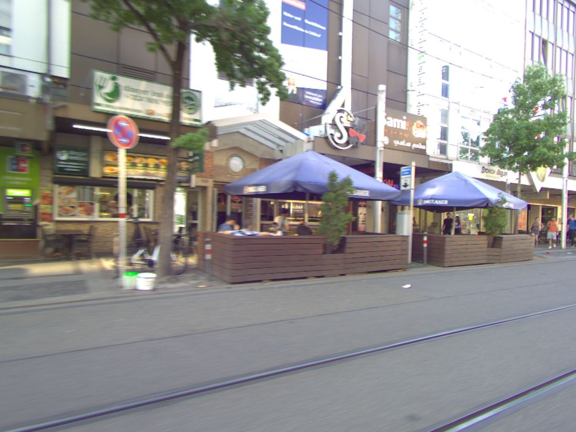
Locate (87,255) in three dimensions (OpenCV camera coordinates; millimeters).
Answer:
(-5521, 1051, 9780)

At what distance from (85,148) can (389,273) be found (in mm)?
9139

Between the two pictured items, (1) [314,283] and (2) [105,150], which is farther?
(2) [105,150]

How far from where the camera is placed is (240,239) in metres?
7.97

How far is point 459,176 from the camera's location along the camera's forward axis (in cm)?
1489

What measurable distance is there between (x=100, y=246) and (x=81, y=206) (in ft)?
4.26

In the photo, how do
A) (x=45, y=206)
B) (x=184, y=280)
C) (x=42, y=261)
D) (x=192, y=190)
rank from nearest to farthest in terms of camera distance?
(x=184, y=280), (x=42, y=261), (x=45, y=206), (x=192, y=190)

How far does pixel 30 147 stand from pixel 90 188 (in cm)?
192

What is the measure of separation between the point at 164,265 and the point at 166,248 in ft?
1.23

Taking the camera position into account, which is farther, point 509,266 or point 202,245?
point 509,266

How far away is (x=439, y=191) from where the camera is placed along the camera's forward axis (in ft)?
47.8

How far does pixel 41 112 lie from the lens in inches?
317

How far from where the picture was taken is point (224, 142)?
13187mm

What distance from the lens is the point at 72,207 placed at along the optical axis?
1066 centimetres

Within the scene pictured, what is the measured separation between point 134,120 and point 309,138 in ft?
22.2

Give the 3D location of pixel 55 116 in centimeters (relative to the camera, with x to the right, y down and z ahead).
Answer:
(-570, -235, 866)

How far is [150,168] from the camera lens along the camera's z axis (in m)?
11.6

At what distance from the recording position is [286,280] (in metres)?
8.18

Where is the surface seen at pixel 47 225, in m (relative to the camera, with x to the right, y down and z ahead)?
(-7.00, 0.26, 10.26)

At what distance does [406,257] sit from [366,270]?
276 cm

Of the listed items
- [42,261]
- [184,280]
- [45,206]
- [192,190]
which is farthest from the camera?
[192,190]

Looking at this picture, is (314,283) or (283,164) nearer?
(314,283)

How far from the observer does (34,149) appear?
10.1 m
